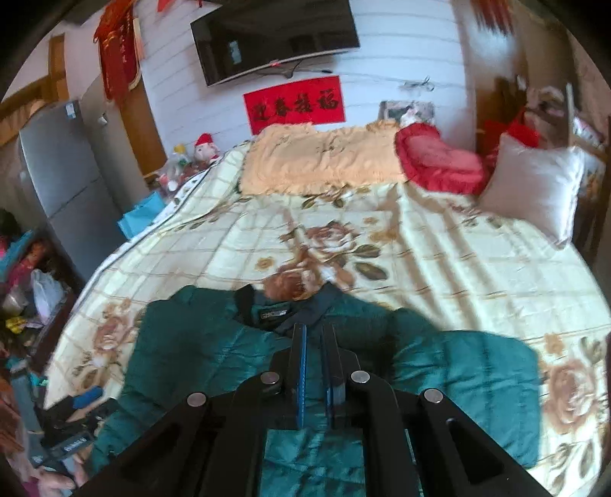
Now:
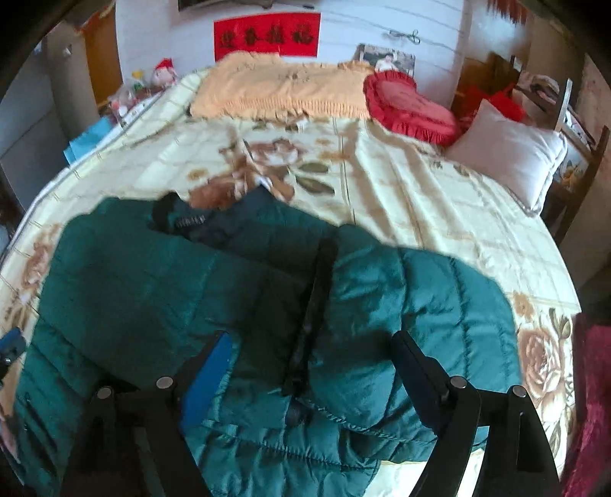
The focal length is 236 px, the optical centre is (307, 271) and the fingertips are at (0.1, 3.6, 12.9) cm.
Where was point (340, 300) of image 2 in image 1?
[399, 380]
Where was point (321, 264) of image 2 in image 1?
[384, 355]
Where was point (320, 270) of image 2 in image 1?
[384, 359]
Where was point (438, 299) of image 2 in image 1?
[470, 368]
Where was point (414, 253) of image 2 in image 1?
[451, 337]
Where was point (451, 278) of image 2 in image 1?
[476, 350]
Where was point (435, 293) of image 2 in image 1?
[465, 364]
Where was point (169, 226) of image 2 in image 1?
[254, 319]
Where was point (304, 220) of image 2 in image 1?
[367, 310]
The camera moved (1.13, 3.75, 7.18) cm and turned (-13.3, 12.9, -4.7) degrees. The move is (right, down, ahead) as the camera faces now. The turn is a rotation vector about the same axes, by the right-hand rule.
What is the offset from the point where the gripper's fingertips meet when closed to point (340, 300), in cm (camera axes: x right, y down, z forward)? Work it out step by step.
In image 1: (399, 380)
Lens distortion: too large to triangulate
Estimated depth ~ 13.8 cm
Right of the camera = (x - centre x) * depth / focal length = (340 - 307) * 13.8 / 236 = 1.9 cm
Down from the camera = (y - centre y) * depth / focal length = (300 - 271) * 13.8 / 236 = 1.7 cm
From the fingertips = (right, down, depth) - fingertips = (1.9, 1.7, 13.8) - (0.1, 3.6, 12.9) = (1.8, -1.9, 0.9) cm
Between the fingers? maybe
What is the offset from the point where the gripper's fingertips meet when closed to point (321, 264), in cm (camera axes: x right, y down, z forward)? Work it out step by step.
In image 1: (384, 355)
Lens distortion: too large to triangulate
Estimated depth ~ 19.7 cm
Right of the camera = (x - centre x) * depth / focal length = (321 - 307) * 19.7 / 236 = 1.2 cm
Down from the camera = (y - centre y) * depth / focal length = (264 - 271) * 19.7 / 236 = -0.6 cm
From the fingertips = (right, down, depth) - fingertips = (1.2, -0.6, 19.7) - (0.1, 3.6, 12.9) = (1.1, -4.2, 6.8) cm
Between the fingers? no
